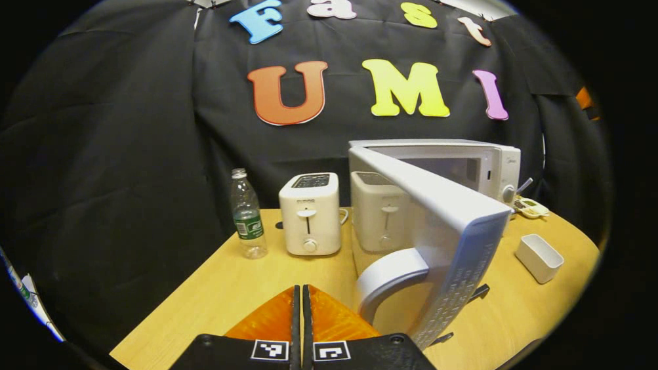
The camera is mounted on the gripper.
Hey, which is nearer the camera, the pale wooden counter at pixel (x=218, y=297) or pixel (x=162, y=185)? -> pale wooden counter at pixel (x=218, y=297)
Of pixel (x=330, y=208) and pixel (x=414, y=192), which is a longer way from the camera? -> pixel (x=330, y=208)
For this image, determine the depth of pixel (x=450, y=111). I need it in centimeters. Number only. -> 72.1
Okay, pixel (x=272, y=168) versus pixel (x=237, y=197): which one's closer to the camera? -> pixel (x=237, y=197)
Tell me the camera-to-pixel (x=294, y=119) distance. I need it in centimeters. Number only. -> 72.4
